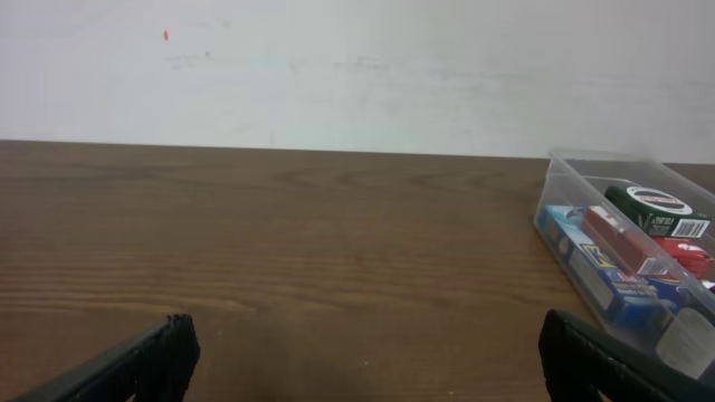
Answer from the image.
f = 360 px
distance, fingertips to the container at (651, 303) = 0.331 metres.
Euclidean distance to the dark green Zam-Buk box at (666, 218) from fingertips = 0.372 metres.
